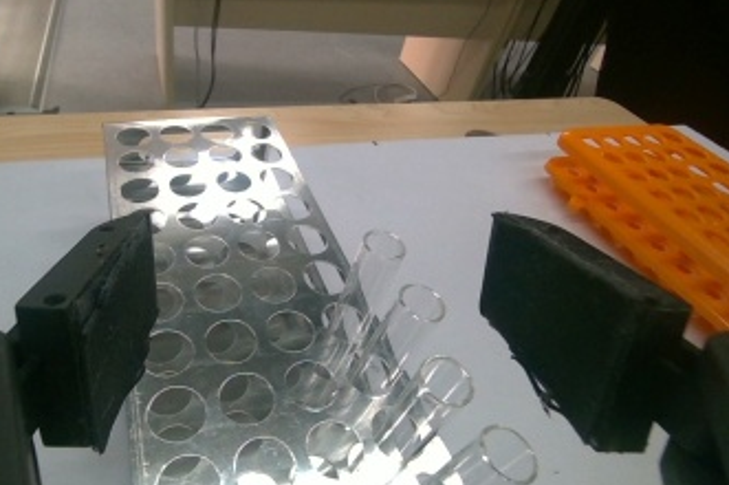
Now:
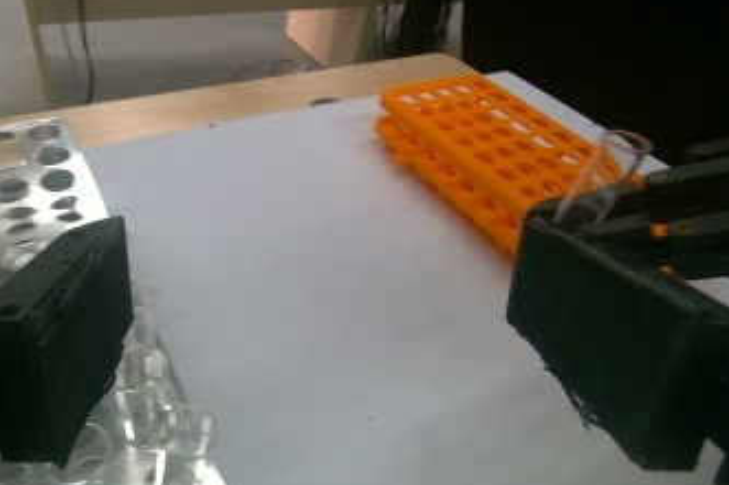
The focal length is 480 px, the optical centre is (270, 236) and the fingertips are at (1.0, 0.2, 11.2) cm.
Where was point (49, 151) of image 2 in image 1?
[264, 148]
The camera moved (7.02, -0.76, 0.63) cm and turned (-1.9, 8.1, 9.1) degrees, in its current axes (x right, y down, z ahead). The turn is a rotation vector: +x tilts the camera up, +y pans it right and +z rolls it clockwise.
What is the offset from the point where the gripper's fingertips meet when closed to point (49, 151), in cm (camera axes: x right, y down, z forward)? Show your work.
Match in image 1: (264, 148)
Lens distortion: small
Without the rotation = (264, 148) rotated by (1.9, -8.1, -9.1) degrees = (180, 138)
Parallax in x = 180 - 49 = 131 px
Pixels from centre = 180 - 270 = -90 px
Depth = (focal length · move right - pixels from centre · move ahead) / parallax = (480 · 7.02 - (-90) · 0.63) / 131 = (3369.6 - (-56.7)) / 131 = 3426.3 / 131 = 26.2 cm
Right of the camera = (x - centre x) · depth / focal length = (49 - 270) · 26.2 / 480 = -12.1 cm
Down from the camera = (y - centre y) · depth / focal length = (151 - 236) · 26.2 / 480 = -4.6 cm
From the fingertips = (right, down, depth) - fingertips = (-12.1, -4.6, 26.2) - (1.0, 0.2, 11.2) = (-13.1, -4.8, 15.0) cm
Between the fingers? no
